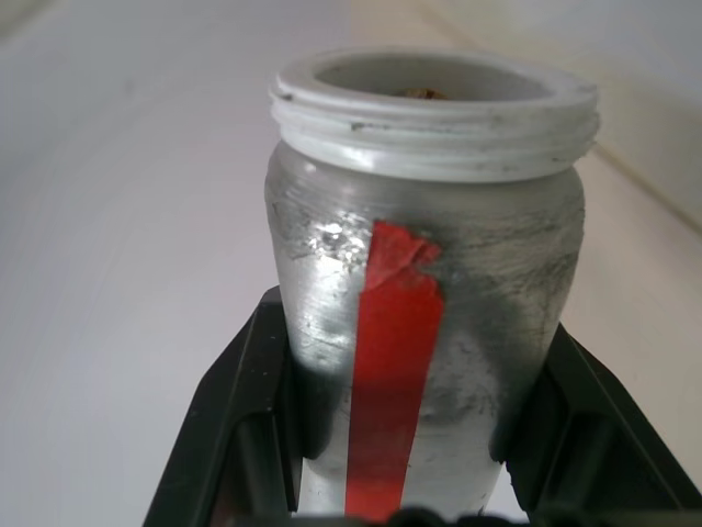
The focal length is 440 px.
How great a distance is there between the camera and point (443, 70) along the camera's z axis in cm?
6.8

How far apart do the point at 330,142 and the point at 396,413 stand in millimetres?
38

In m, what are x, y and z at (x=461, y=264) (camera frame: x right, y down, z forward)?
(0.014, 0.000, 0.053)

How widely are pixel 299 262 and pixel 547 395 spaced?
0.139 feet

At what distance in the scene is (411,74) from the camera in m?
0.068

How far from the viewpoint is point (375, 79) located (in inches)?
2.68

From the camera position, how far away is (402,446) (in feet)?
0.215

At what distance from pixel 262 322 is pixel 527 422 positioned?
0.153 feet

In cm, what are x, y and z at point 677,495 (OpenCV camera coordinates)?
(4.1, 2.9, 5.4)

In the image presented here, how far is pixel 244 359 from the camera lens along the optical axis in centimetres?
6.7

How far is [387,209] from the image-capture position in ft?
0.174

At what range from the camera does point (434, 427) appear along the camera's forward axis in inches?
2.49

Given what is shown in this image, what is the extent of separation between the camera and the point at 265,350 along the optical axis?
68 millimetres

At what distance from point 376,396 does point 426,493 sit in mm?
26

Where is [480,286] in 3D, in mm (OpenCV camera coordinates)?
(16, 3, 54)

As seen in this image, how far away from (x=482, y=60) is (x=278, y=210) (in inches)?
1.54

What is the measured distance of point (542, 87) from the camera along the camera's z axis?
63 mm

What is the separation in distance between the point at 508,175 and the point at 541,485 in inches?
1.98
